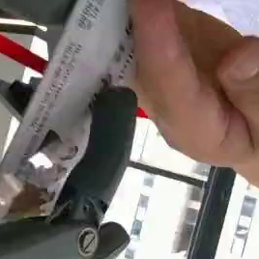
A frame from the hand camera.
The distance from the camera to the spot at pixel (255,248) is 3.33 meters.
Straight-line distance, the spot at pixel (255,248) to the spot at pixel (134,174): 1.10 meters.
The spot at pixel (219,197) lies at roughly 3.34 meters from the camera.
Seen from the camera, the spot at pixel (134,228) lies at a depth of 3.72 meters.
The spot at pixel (134,174) has a depth from the camera of 3.77 meters.
As the crow flies, the spot at pixel (134,228) to the spot at pixel (219,197) is 0.81 meters.
